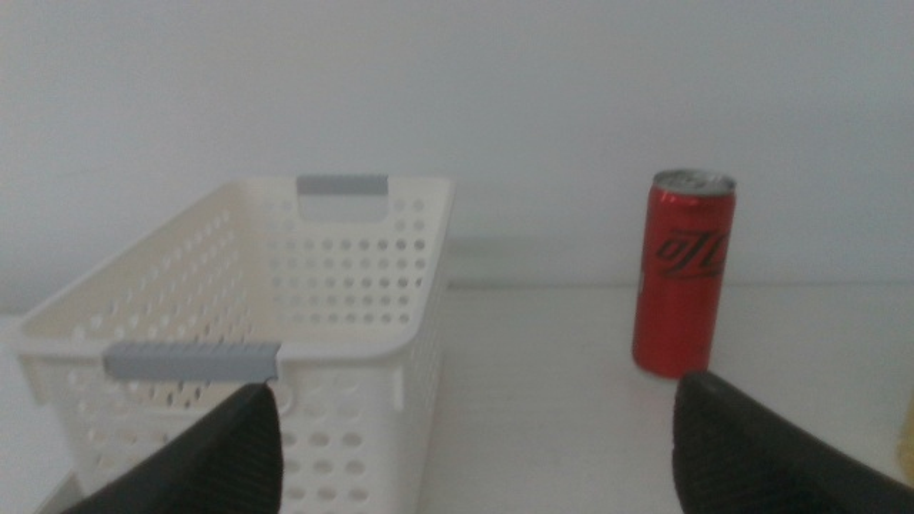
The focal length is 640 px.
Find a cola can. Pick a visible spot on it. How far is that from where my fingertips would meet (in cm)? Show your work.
Where the fingertips would meet: pixel (484, 415), depth ≈ 11.9 cm
Cola can: pixel (686, 274), depth ≈ 44.1 cm
Forward = object depth - fingertip depth = 44.1 - 11.9 = 32.2 cm
Right of the fingertips ≈ 14.7 cm
Down from the fingertips ≈ -1.9 cm
Distance = sqrt(forward^2 + right^2 + down^2) = sqrt(32.2^2 + 14.7^2 + (-1.9)^2) = 35.4 cm
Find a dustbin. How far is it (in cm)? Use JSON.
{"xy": [286, 286], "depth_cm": 54.6}
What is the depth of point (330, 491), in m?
0.311
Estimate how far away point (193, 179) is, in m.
0.622
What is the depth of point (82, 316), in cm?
33.2
